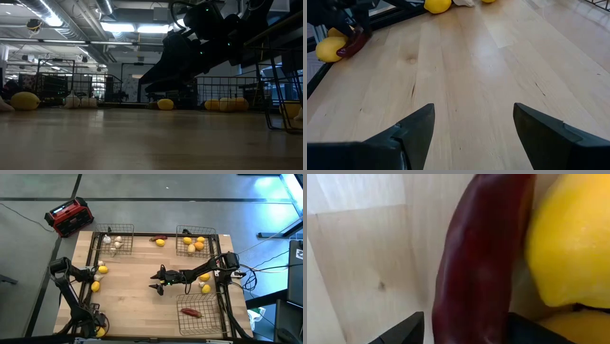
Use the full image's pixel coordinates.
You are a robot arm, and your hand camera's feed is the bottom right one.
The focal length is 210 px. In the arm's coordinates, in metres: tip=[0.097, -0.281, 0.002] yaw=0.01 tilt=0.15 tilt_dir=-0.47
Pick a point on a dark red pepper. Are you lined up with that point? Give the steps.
Dark red pepper: pixel (473, 289)
Spot straight below the gripper: (459, 321)
Gap right in the image ≈ 0.001 m
Gap up in the image ≈ 0.027 m
Image right, in the arm's axes = (cos(yaw), sin(yaw)) = (cos(0.01), sin(0.01)) = (1.000, 0.010)
Image up, in the arm's axes = (-sin(yaw), cos(yaw)) = (-0.010, 1.000)
Move = gap right × image right + gap up × image up = 0.001 × (1.000, 0.010) + 0.027 × (-0.010, 1.000) = (0.001, 0.027) m
New position = tip + move = (0.097, -0.281) + (0.001, 0.027) = (0.098, -0.254) m
Distance to move = √(0.001² + 0.027²) = 0.027 m
Lined up (within 0.02 m)? 0.027 ≥ 0.02, so no
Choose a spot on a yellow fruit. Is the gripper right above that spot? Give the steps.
Yellow fruit: pixel (588, 238)
Spot straight below the gripper: (459, 321)
Gap right in the image ≈ 0.034 m
Gap up in the image ≈ 0.049 m
Image right, in the arm's axes = (cos(yaw), sin(yaw)) = (cos(0.01), sin(0.01)) = (1.000, 0.010)
Image up, in the arm's axes = (-sin(yaw), cos(yaw)) = (-0.010, 1.000)
Move = gap right × image right + gap up × image up = 0.034 × (1.000, 0.010) + 0.049 × (-0.010, 1.000) = (0.034, 0.049) m
New position = tip + move = (0.097, -0.281) + (0.034, 0.049) = (0.131, -0.232) m
Distance to move = √(0.034² + 0.049²) = 0.060 m
Lined up (within 0.02 m)? 0.060 ≥ 0.02, so no
